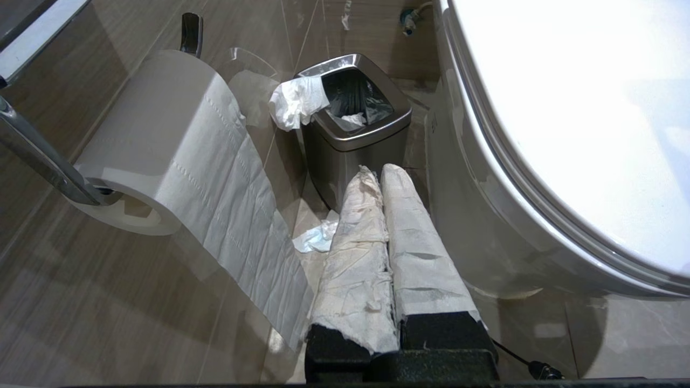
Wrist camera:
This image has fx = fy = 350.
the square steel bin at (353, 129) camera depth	60.0 cm
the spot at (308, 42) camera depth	81.2 cm
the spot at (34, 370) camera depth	21.3 cm
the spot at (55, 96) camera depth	20.8 cm
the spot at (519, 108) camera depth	40.1 cm
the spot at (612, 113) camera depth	39.8 cm
